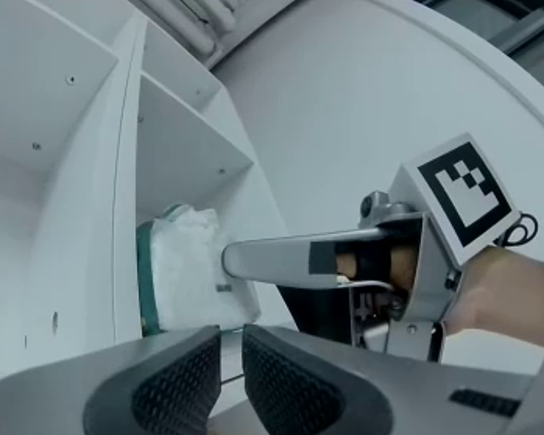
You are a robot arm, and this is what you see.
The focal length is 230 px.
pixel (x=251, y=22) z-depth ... 42.3 in
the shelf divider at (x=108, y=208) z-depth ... 4.6 in
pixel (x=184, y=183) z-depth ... 16.3 in
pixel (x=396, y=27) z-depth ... 28.9 in
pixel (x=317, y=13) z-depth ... 37.9 in
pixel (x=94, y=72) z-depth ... 7.7 in
